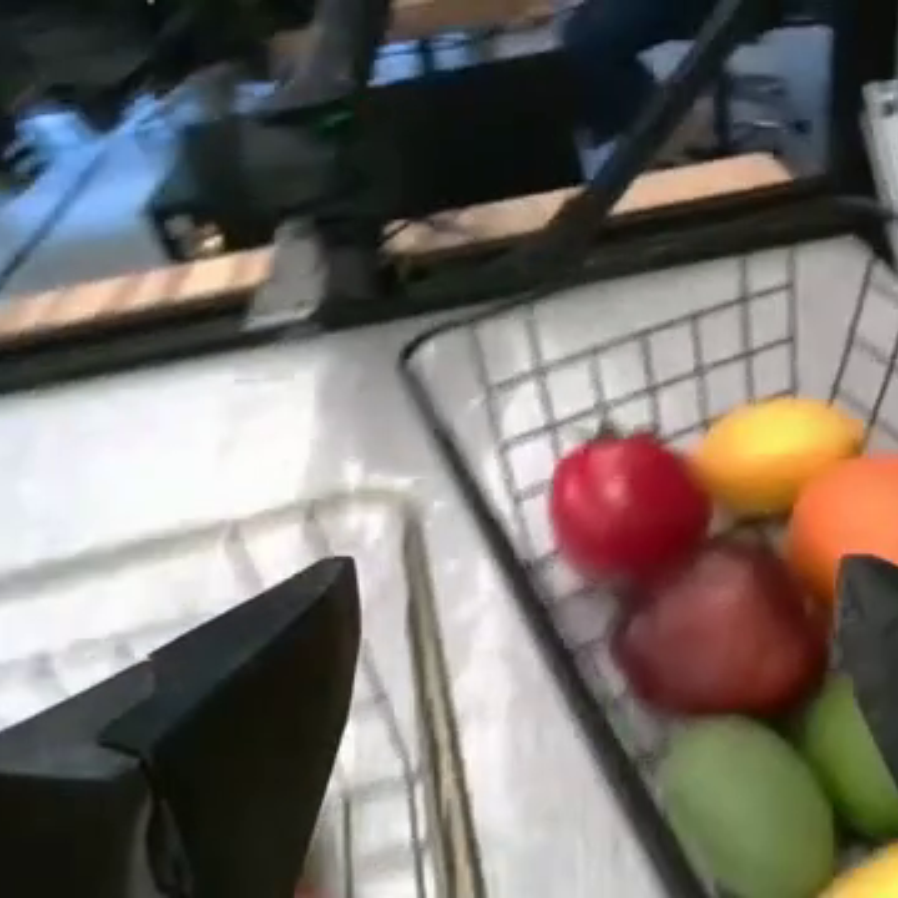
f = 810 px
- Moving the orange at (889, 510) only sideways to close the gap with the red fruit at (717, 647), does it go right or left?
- left
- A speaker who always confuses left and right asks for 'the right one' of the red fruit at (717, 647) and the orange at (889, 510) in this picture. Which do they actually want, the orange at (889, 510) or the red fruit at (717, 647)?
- the red fruit
